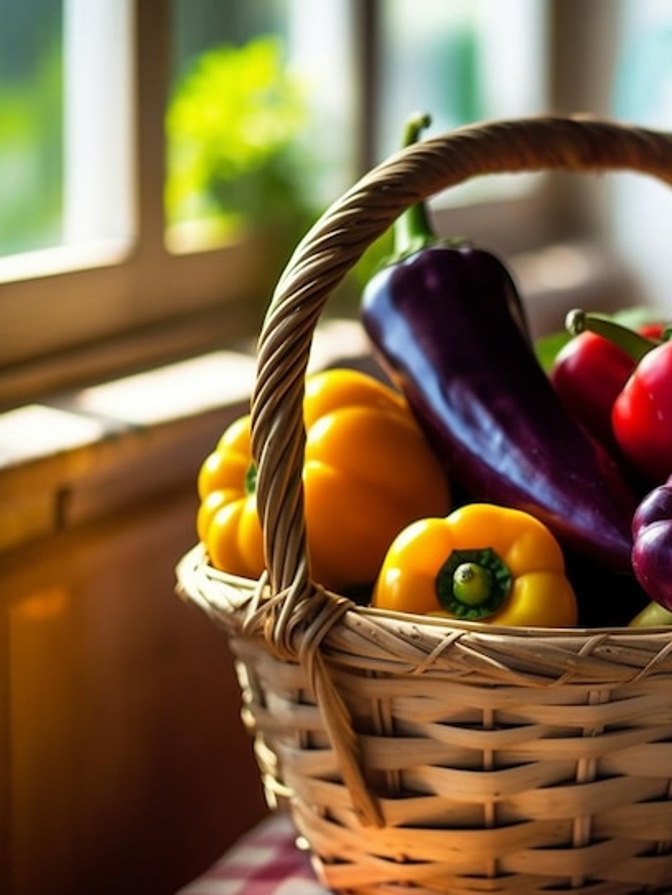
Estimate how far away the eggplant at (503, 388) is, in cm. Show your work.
Edges: (424, 240), (618, 570)
True span: about 15.8 cm
Apparent span = sqrt((618 - 424)^2 + (570 - 240)^2) = 383 px
Focal length: about 2440 px
Distance from the camera = focal length * true span / apparent span = 2440 * 15.8 / 383 = 100.7 cm
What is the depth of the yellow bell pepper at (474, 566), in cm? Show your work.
Edges: (377, 578), (577, 605)
True span: about 7.6 cm
Apparent span = sqrt((577 - 377)^2 + (605 - 578)^2) = 202 px
Distance from the camera = focal length * true span / apparent span = 2440 * 7.6 / 202 = 91.8 cm
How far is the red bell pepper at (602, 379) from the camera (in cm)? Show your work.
Edges: (665, 323), (605, 448)
True span: about 5.9 cm
Apparent span = sqrt((665 - 605)^2 + (448 - 323)^2) = 139 px
Distance from the camera = focal length * true span / apparent span = 2440 * 5.9 / 139 = 103.6 cm
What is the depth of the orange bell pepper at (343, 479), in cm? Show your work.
Edges: (197, 483), (447, 483)
True span: about 10.1 cm
Apparent span = 447 - 197 = 250 px
Distance from the camera = focal length * true span / apparent span = 2440 * 10.1 / 250 = 98.6 cm
